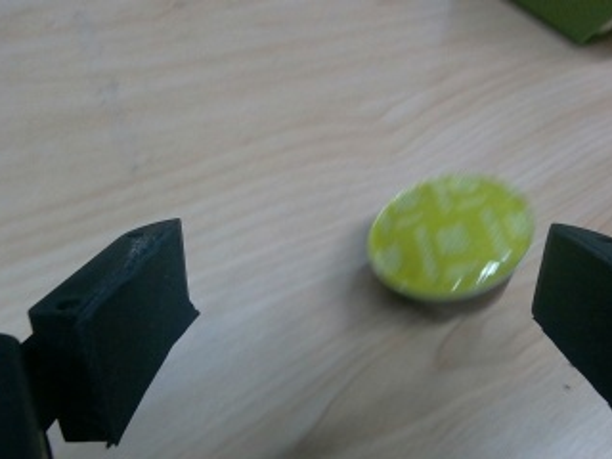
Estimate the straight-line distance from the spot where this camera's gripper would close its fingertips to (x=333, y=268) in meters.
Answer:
0.055

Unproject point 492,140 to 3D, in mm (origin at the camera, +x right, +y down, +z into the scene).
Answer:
(97, -46, 212)

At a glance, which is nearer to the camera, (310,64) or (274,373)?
(274,373)

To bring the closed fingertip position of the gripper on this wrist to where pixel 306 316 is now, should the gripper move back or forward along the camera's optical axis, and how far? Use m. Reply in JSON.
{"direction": "forward", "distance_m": 0.043}

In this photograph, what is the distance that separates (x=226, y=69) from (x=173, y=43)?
4.4cm

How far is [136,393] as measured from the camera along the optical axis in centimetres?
7.7

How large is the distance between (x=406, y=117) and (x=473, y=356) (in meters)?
0.129

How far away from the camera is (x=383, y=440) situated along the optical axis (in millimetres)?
132

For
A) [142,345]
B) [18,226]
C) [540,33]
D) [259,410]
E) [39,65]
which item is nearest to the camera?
[142,345]

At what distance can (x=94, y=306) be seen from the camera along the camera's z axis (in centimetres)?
6.6

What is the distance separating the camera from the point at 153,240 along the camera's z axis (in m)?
0.087

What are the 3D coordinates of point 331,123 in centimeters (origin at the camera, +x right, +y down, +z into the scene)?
(1.4, -5.6, 21.7)

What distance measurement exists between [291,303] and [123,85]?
0.529ft

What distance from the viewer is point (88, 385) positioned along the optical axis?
0.219 feet

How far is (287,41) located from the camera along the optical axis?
260 millimetres

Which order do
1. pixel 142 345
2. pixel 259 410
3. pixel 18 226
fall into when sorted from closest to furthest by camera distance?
1. pixel 142 345
2. pixel 259 410
3. pixel 18 226

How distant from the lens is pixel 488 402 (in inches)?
5.47

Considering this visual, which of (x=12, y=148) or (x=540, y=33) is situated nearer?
(x=12, y=148)

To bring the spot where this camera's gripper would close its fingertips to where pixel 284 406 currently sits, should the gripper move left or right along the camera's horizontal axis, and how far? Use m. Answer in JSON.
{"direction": "left", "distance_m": 0.022}

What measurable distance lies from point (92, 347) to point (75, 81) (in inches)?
8.53

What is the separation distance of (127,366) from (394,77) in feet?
0.717

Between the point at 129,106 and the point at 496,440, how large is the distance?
224 millimetres

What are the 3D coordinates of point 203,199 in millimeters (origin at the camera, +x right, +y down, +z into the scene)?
(-45, -13, 186)

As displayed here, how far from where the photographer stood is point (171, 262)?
0.091 meters

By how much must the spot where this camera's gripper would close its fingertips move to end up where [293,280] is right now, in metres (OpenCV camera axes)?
(-0.019, 0.012, 0.051)

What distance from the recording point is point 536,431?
0.134 m

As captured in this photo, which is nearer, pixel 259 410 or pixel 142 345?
pixel 142 345
